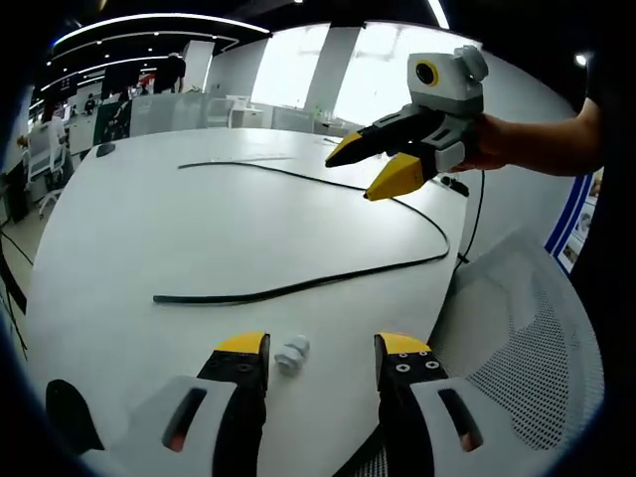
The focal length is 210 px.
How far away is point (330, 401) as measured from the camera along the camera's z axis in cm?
13.6

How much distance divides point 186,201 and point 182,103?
3.016ft

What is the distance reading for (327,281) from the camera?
251mm

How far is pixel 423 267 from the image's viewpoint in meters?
0.343

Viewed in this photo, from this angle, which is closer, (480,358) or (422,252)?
(480,358)

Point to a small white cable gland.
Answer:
[290, 354]

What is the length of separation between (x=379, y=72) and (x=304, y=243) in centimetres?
324.6

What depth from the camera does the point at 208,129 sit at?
0.859 metres

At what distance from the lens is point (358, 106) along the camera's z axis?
264.6 centimetres

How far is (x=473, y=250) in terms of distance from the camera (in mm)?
2139

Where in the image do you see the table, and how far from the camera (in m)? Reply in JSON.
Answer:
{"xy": [288, 224], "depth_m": 0.335}

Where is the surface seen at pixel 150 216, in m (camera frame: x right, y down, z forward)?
(-0.264, -0.040, 0.245)

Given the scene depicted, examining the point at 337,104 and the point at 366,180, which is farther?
the point at 337,104

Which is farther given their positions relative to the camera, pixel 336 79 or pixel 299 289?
pixel 336 79

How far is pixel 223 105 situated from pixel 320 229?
3.631 meters

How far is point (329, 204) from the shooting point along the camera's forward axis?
441mm

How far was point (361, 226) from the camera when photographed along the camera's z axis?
0.399 m

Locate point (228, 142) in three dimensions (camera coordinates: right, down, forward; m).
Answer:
(-0.357, -0.380, 0.686)

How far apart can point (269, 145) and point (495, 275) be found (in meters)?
0.843
